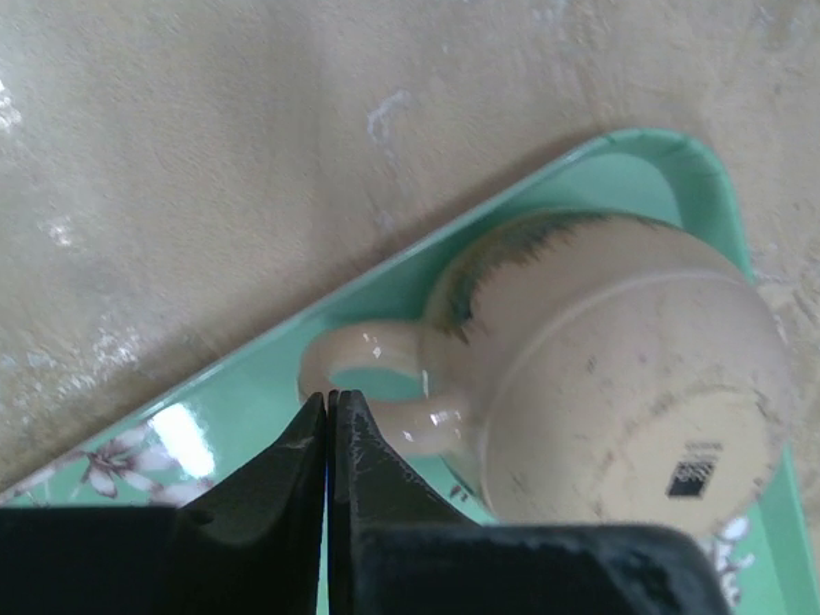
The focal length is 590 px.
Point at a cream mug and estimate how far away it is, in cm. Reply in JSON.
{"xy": [595, 350], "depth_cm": 13.4}
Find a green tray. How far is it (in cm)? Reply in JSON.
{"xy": [643, 171], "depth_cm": 20.8}
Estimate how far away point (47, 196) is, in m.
0.172
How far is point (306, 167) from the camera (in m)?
0.185
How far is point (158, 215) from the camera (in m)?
0.182
